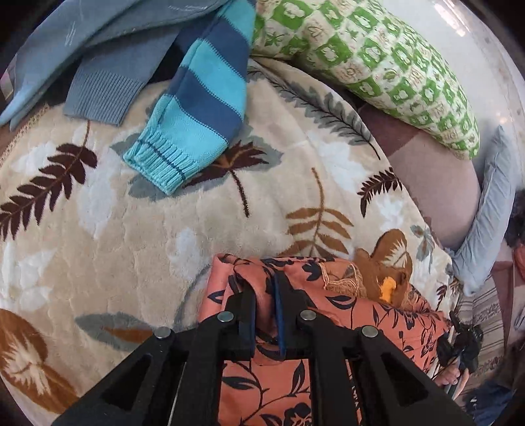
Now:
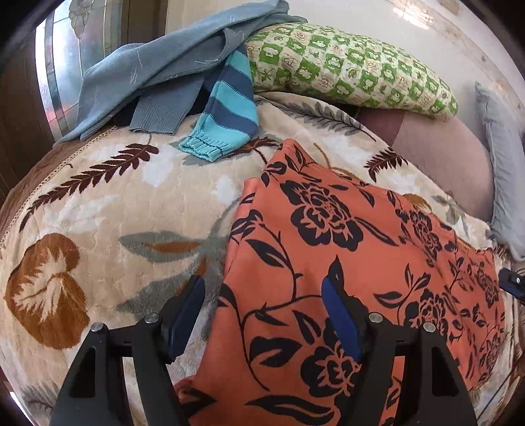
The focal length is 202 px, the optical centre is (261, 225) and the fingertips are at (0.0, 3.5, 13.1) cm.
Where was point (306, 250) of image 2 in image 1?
[275, 369]
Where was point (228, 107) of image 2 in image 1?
[204, 84]
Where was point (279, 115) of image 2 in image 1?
[276, 105]
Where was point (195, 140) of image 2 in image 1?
[147, 151]
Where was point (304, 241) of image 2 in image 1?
[272, 360]
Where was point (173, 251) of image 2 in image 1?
[137, 339]
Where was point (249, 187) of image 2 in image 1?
[218, 277]
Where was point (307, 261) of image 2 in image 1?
[274, 377]
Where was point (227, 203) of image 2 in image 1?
[190, 277]
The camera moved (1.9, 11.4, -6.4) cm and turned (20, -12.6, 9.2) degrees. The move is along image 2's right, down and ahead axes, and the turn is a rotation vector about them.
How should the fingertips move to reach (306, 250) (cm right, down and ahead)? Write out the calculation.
Same point in image 1: (275, 369)
Lens distortion: too large to triangulate
Estimated depth ≈ 14.5 cm
Right of the camera = (x - centre x) * depth / focal length = (306 - 261) * 14.5 / 202 = 3.2 cm
Down from the camera = (y - centre y) * depth / focal length = (250 - 225) * 14.5 / 202 = 1.8 cm
Offset = (right, down, depth) - fingertips = (3.2, 1.8, 14.5) - (0.0, 3.5, 13.1) = (3.2, -1.7, 1.4) cm
Between the fingers? no
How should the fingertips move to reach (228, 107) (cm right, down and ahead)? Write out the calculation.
Same point in image 1: (204, 84)
Lens distortion: significant, but it mostly cancels in the depth
With the camera's turn undone = (204, 84) rotated by (-20, 12.6, -9.2) degrees = (242, 180)
Parallax in y = 180 - 107 = 73 px
Pixels from centre = 180 - 225 = -45 px
Depth = (focal length * move down - pixels from centre * move ahead) / parallax = (202 * 11.4 - (-45) * (-6.4)) / 73 = (2302.8 - 288) / 73 = 2014.8 / 73 = 27.6 cm
Right of the camera ≈ -5.2 cm
Down from the camera ≈ -18.6 cm
Offset = (right, down, depth) - fingertips = (-5.2, -18.6, 27.6) - (0.0, 3.5, 13.1) = (-5.2, -22.1, 14.5) cm
Between the fingers? no
